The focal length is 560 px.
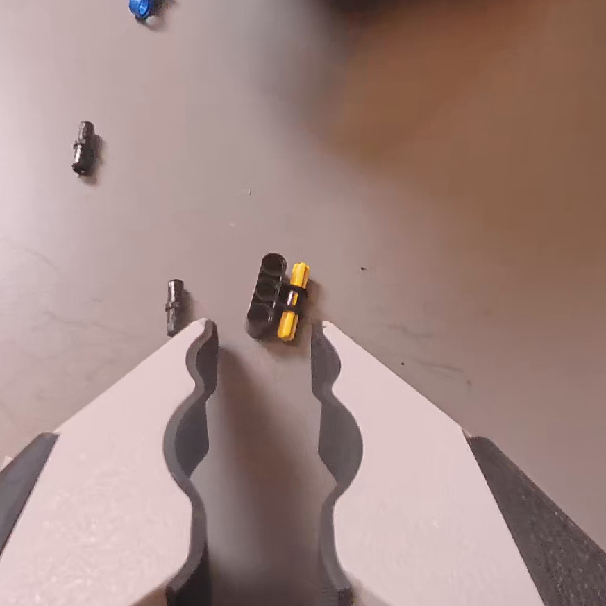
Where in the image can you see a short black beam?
(266, 293)

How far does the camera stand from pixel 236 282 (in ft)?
0.541

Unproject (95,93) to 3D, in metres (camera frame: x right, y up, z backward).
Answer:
(-0.068, 0.066, -0.188)

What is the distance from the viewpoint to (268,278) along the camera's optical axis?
0.522ft

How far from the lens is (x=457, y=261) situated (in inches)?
6.95

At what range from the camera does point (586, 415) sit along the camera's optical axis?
6.28 inches

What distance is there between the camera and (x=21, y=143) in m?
0.177

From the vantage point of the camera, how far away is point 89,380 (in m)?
0.147

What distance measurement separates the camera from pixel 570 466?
15.3 centimetres

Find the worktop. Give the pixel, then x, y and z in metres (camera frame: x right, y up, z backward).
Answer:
(501, 160), at (0.063, 0.044, -0.195)

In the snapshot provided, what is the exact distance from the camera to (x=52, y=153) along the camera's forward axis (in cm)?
17.7

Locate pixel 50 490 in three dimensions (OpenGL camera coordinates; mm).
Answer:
(-38, -28, -78)
